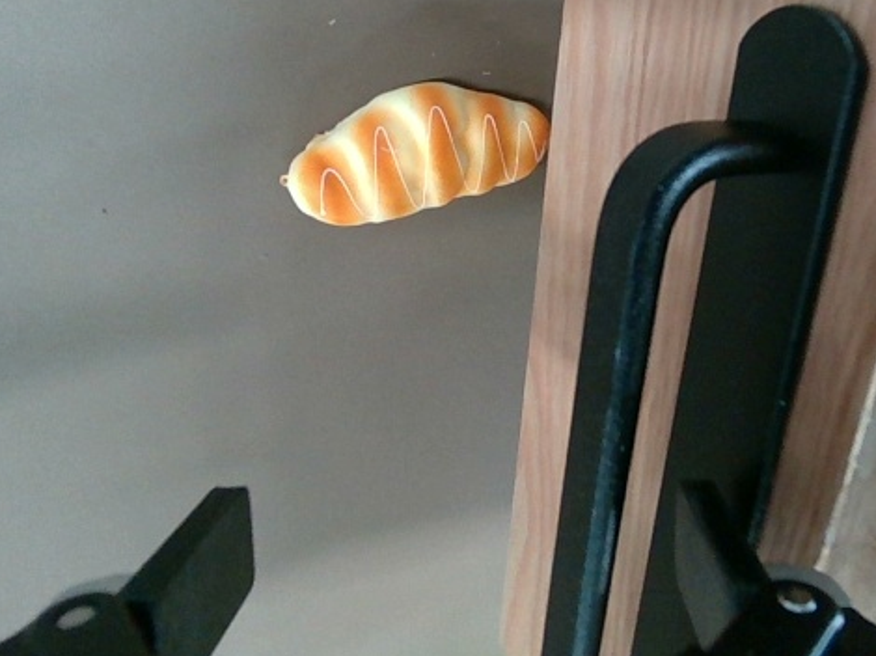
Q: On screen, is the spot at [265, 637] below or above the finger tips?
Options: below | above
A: below
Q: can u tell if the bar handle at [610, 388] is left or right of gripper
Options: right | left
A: right
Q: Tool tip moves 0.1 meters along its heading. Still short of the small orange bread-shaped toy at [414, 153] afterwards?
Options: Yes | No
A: Yes
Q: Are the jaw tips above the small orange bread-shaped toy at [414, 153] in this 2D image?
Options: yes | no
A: no
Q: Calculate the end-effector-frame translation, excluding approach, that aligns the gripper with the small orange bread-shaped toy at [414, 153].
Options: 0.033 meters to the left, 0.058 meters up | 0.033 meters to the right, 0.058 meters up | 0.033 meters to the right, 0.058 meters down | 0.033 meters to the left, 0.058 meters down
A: 0.033 meters to the left, 0.058 meters up
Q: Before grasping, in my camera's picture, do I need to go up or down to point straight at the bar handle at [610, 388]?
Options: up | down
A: up
